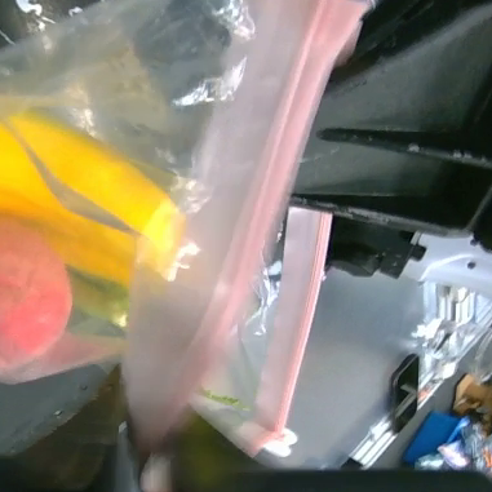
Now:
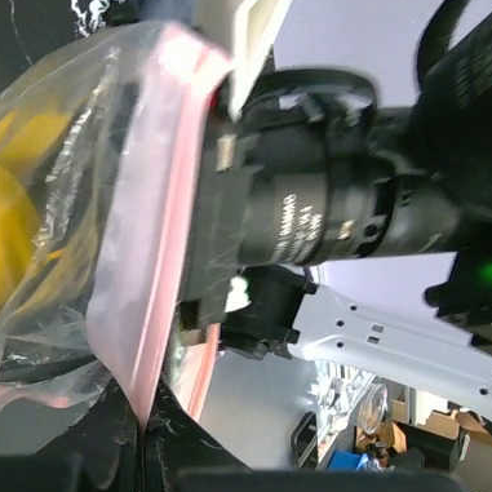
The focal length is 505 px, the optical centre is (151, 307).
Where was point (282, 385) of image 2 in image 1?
[384, 323]
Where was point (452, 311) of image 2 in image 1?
out of view
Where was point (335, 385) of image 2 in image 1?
[445, 326]
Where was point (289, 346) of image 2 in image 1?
[410, 264]
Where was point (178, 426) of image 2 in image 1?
on the gripper
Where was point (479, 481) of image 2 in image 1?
out of view
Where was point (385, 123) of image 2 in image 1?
out of view
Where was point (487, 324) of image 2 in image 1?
out of view
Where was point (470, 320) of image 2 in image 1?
out of view
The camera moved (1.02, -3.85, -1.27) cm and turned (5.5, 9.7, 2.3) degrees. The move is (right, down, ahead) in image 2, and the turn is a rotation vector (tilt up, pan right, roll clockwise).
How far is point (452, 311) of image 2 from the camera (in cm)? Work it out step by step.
In image 1: out of view, so can't triangulate
Depth ≈ 19.6 cm
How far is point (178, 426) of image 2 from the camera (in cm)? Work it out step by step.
In image 1: it moves with the camera, so can't triangulate
Depth ≈ 9.9 cm
